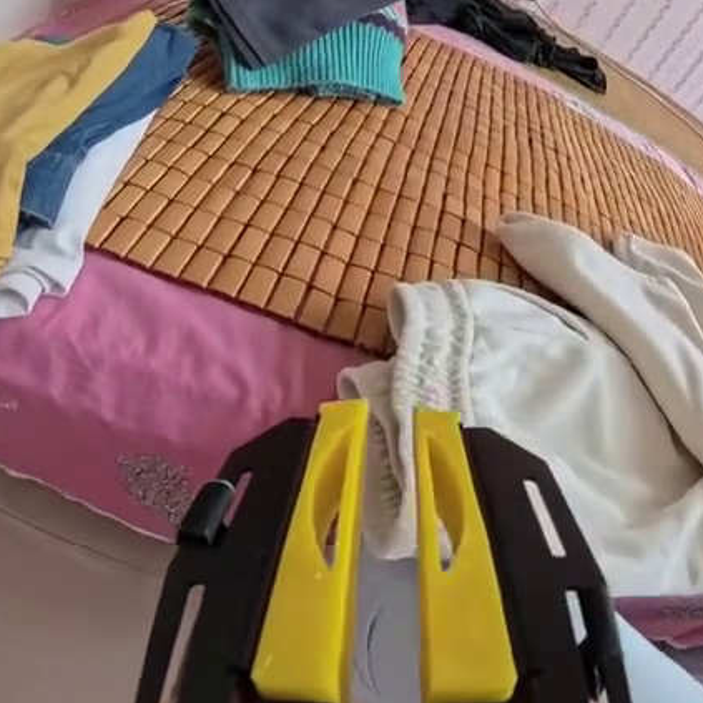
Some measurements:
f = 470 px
Relative to the camera, pixel (115, 338) sits at a depth of 33 centimetres.
Pixel (77, 662) has a depth from the camera of 57 centimetres.
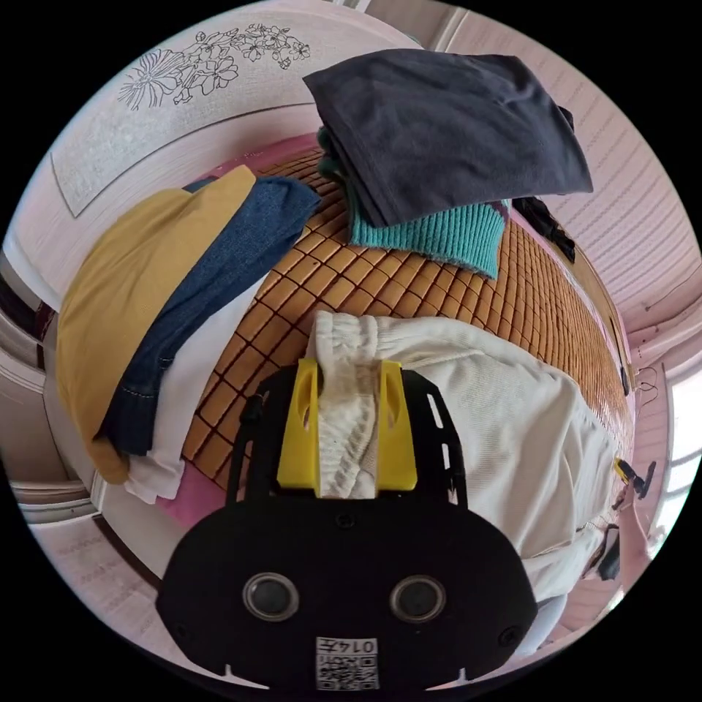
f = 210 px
Relative to the camera, pixel (301, 342) sits at a depth of 20 centimetres.
Pixel (417, 226) has a depth from the camera of 22 centimetres.
